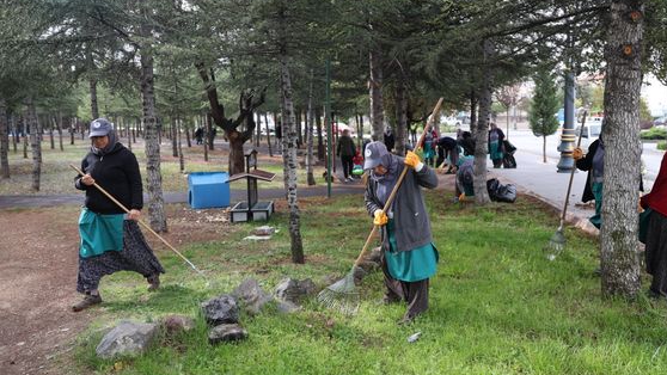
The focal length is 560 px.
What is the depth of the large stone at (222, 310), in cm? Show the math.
Opposite edges: (201, 309), (239, 309)
Actual size: about 32.1 cm
Size in pixels = 239 - 201 = 38 px
Depth = focal length * actual size / size in pixels = 560 * 32.1 / 38 = 473.1 cm
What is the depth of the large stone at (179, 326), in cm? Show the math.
Opposite edges: (162, 326), (193, 320)
Actual size: about 25.5 cm
Size in pixels = sqrt((193 - 162)^2 + (326 - 320)^2) = 32 px
Depth = focal length * actual size / size in pixels = 560 * 25.5 / 32 = 446.2 cm
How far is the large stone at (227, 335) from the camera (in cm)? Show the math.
Opposite edges: (207, 336), (246, 330)
Actual size: about 31.0 cm
Size in pixels = sqrt((246 - 207)^2 + (336 - 330)^2) = 39 px
Depth = focal length * actual size / size in pixels = 560 * 31.0 / 39 = 445.1 cm
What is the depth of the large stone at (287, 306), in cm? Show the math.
Opposite edges: (274, 301), (300, 308)
Actual size: about 24.1 cm
Size in pixels = sqrt((300 - 274)^2 + (308 - 301)^2) = 27 px
Depth = focal length * actual size / size in pixels = 560 * 24.1 / 27 = 499.9 cm
